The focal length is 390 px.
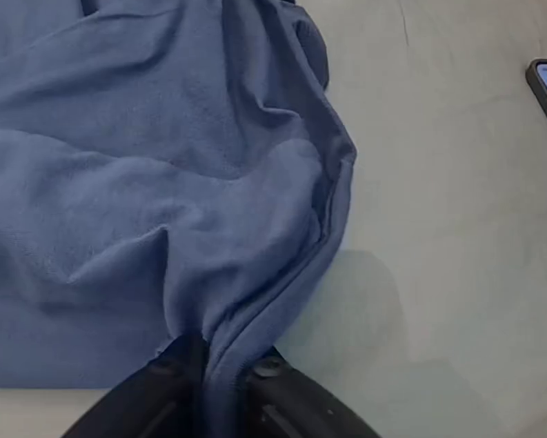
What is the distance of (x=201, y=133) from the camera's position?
0.15 m

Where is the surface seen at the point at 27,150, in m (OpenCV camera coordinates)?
(-0.102, -0.026, 0.139)

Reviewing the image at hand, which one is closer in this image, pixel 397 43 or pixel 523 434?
pixel 523 434

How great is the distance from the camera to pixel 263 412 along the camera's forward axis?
0.253 feet

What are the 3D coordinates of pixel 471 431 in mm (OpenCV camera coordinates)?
(72, 77, 118)

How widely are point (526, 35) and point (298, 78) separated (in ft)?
0.56

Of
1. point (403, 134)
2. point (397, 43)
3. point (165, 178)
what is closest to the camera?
point (165, 178)

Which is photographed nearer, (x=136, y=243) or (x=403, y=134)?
(x=136, y=243)

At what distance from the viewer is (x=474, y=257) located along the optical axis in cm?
14.5

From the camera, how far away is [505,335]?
13.3 cm

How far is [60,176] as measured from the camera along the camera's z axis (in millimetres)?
137

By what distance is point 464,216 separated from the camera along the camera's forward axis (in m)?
0.15

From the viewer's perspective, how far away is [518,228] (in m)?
0.15

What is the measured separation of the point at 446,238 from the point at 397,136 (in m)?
0.05

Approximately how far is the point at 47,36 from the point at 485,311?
0.24 metres

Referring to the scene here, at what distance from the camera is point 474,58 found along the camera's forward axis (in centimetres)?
19.0

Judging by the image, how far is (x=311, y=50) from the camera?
175 millimetres

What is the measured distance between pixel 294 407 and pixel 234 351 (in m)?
0.03

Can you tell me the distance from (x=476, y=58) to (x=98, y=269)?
0.21m

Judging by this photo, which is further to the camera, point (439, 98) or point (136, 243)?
point (439, 98)

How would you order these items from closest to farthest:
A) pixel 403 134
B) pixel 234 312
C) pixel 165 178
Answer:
pixel 234 312 → pixel 165 178 → pixel 403 134

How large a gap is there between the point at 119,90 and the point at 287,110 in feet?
0.25

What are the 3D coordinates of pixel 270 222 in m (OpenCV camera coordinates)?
(-0.001, 0.001, 0.125)
